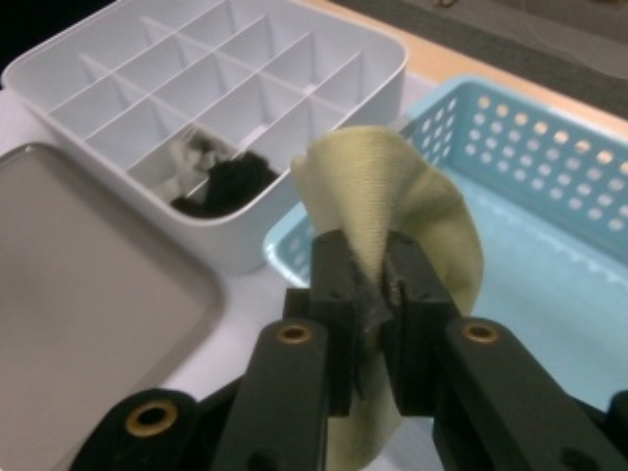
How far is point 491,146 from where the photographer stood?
336 millimetres

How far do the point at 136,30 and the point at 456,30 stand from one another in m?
1.384

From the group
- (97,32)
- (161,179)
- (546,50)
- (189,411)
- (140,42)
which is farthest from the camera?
(546,50)

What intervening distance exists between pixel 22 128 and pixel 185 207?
29.9 centimetres

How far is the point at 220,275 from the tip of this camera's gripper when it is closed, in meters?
0.240

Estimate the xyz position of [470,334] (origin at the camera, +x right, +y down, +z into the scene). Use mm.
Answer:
(26, 17, 71)

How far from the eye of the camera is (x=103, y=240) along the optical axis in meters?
0.369

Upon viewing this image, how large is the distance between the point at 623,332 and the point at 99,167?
0.404m

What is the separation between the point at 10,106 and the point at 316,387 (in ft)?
1.903

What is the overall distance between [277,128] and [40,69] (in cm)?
25.4

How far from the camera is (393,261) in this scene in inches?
3.63

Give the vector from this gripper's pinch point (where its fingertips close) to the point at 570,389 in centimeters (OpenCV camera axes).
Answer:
(15.1, 8.8, 15.1)

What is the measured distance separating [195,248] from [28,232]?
0.584 feet

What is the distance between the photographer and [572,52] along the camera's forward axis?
4.562 feet

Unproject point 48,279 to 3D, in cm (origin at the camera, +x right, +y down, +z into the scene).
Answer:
(-22.0, 3.6, 35.3)

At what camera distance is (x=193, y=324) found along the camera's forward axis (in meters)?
0.316

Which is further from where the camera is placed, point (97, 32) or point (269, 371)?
point (97, 32)

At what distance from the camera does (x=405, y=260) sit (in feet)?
0.304

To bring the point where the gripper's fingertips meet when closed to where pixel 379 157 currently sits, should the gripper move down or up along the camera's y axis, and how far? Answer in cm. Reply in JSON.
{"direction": "up", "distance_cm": 2.9}

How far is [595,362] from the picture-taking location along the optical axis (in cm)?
27.0

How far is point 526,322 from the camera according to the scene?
28.9 centimetres

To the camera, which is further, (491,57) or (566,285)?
(491,57)

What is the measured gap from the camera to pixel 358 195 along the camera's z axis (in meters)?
0.107

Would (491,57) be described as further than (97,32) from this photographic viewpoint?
Yes

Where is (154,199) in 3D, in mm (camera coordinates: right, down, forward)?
(-107, -24, 287)

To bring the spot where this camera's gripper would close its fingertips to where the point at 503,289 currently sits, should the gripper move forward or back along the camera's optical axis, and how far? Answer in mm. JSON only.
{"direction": "forward", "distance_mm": 192}

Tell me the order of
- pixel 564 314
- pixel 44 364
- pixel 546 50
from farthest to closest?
pixel 546 50 → pixel 44 364 → pixel 564 314
